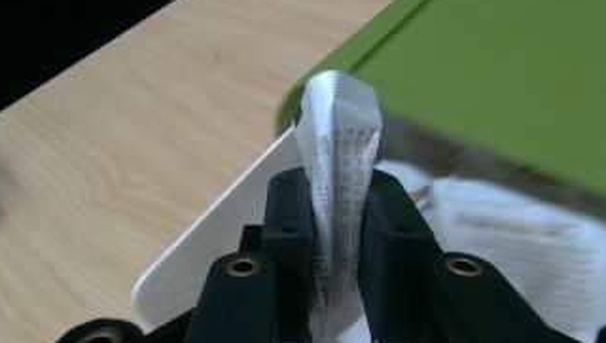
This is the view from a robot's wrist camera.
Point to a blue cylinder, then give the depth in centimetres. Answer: This image doesn't seem to have a blue cylinder in it.
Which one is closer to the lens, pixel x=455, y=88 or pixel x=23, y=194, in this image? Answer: pixel x=455, y=88
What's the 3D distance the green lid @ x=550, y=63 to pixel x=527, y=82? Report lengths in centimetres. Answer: ~1.4 centimeters
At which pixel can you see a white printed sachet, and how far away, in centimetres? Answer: x=341, y=148, 8.7 centimeters
